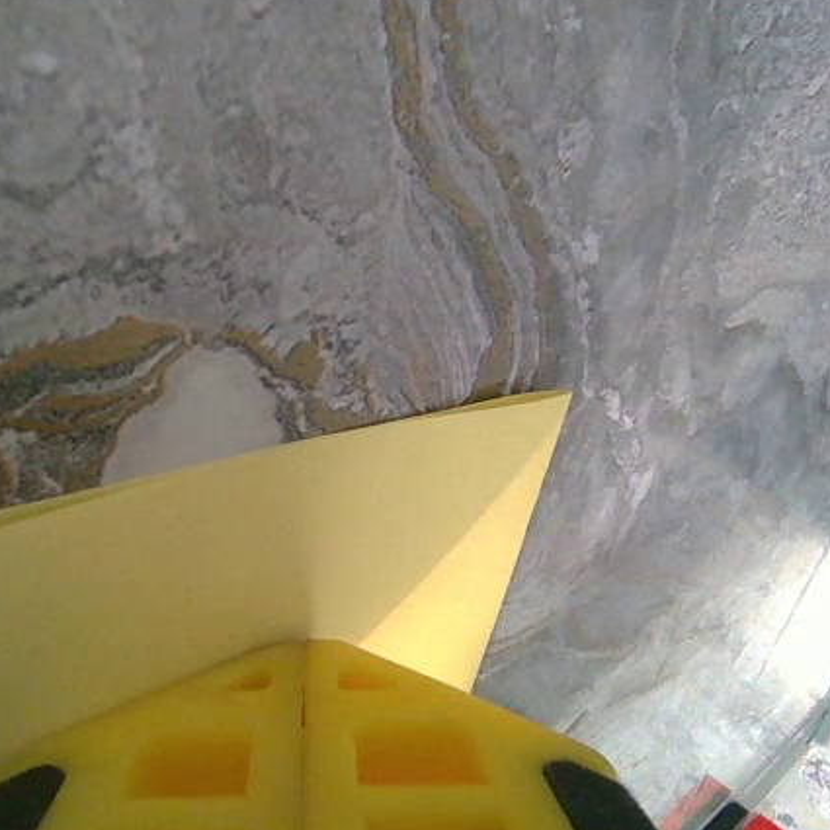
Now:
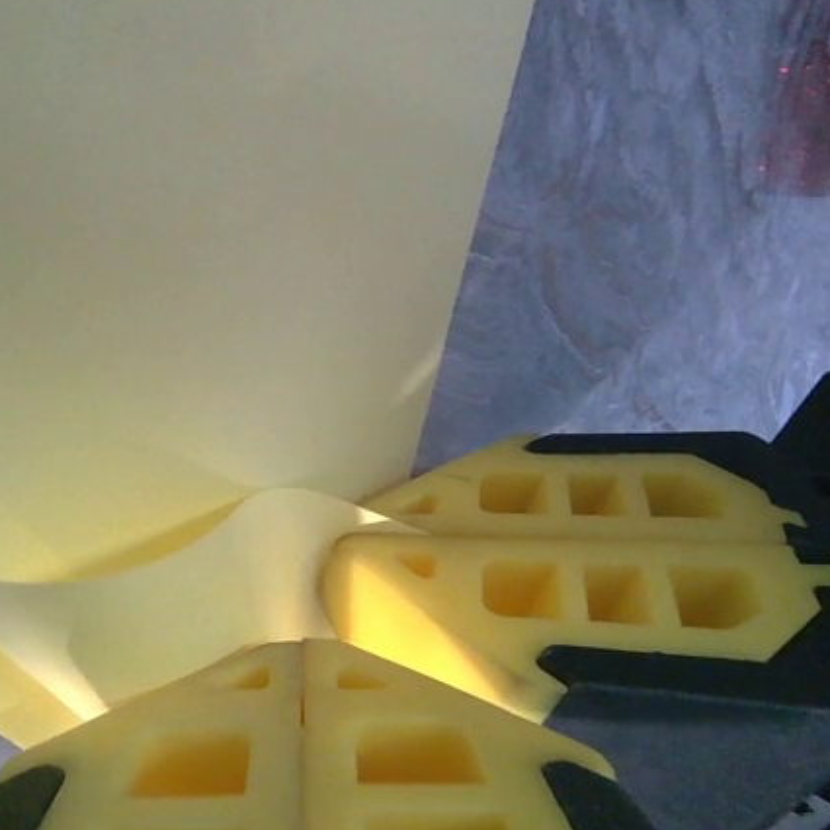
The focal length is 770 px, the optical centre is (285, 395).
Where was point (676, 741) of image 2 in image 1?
out of view
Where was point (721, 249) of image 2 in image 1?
[793, 467]
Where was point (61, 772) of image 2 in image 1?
on the gripper
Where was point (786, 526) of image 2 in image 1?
out of view
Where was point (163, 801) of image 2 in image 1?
on the gripper
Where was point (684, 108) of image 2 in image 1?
[756, 401]
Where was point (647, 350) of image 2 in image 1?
[690, 597]
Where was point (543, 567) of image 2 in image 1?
out of view
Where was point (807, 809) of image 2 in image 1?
out of view
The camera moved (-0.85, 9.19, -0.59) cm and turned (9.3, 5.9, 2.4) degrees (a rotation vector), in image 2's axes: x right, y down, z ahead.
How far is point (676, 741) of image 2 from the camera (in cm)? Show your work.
In image 1: out of view, so can't triangulate
Depth ~ 9.0 cm
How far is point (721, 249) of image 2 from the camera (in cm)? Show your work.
In image 1: (793, 467)
Lens distortion: small
Without the rotation = (793, 467) rotated by (-9.3, -5.9, -2.4) degrees = (702, 569)
Parallax in y = 569 - 249 = 320 px
Pixels from centre = 569 - 395 = 174 px
Depth = (focal length * move down - pixels from centre * move ahead) / parallax = (770 * 9.19 - 174 * (-0.59)) / 320 = (7076.3 - (-102.66)) / 320 = 7178.96 / 320 = 22.4 cm
